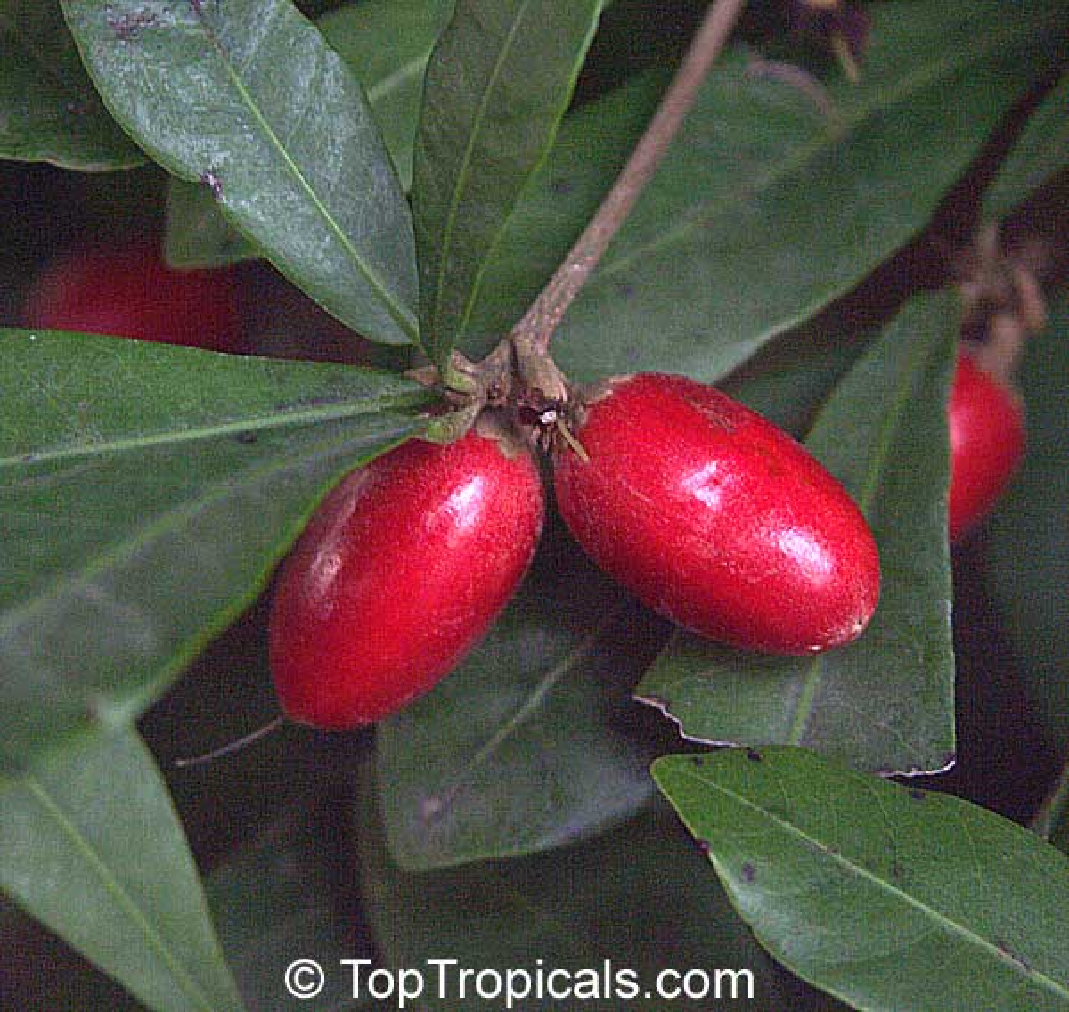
The green leaf at (914,597) has a width of 20 mm.
Edge to edge, the glossy red fruit at (718,517) spans 15 mm.
Measured along its longest side, the glossy red fruit at (718,517) is about 23 mm.
